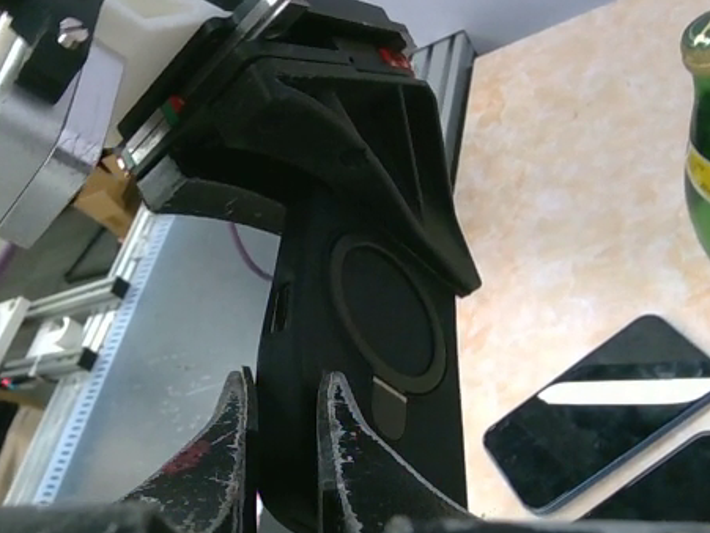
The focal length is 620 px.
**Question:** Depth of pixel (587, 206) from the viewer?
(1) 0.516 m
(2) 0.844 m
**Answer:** (1)

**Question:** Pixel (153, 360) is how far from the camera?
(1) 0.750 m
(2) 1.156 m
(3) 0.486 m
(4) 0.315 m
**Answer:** (1)

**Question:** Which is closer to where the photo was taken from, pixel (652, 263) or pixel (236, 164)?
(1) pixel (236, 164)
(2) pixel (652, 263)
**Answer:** (1)

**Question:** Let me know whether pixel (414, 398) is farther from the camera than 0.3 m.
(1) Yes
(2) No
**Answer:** (2)

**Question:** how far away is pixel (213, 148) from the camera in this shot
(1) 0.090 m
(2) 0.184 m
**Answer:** (2)

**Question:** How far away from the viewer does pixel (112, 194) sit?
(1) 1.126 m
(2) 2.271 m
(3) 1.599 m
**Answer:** (2)

